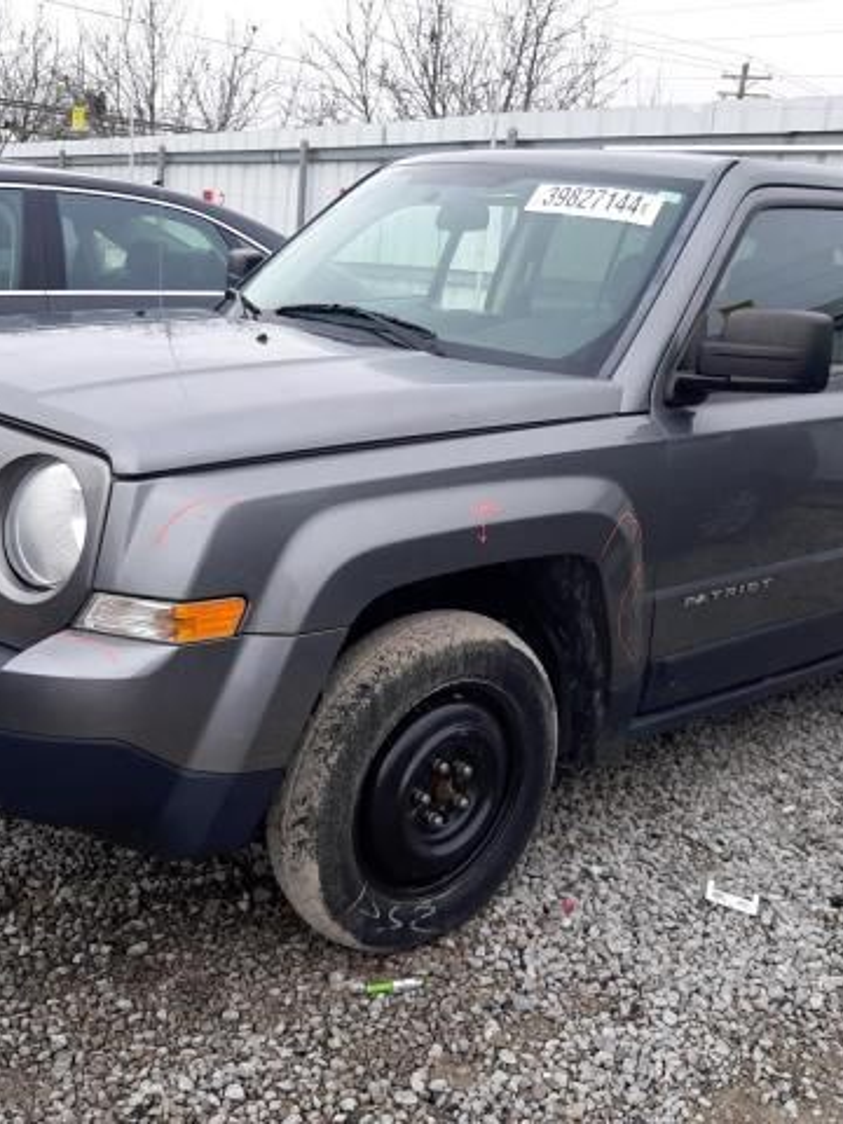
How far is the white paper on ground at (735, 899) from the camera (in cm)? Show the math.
Edge pixels: (704, 890), (759, 908)
Real size ≈ 15.5 cm
Apparent size = √((759 − 704)² + (908 − 890)²) = 58 px
Focal length ≈ 1230 px
Depth = focal length × real size / apparent size = 1230 × 15.5 / 58 = 328.7 cm
